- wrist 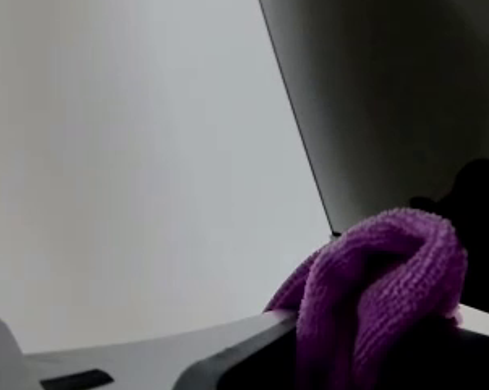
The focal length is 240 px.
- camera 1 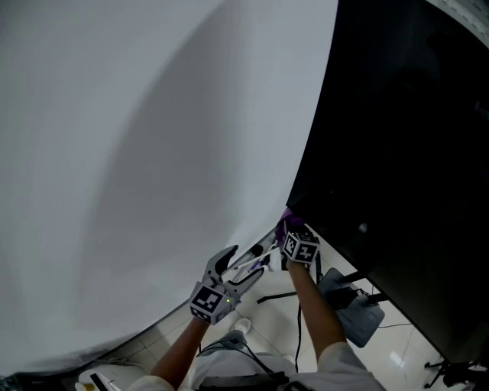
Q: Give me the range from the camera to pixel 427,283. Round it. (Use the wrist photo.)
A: about 6 cm
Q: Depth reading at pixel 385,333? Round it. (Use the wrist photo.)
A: about 6 cm
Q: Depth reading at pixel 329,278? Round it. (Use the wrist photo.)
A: about 8 cm
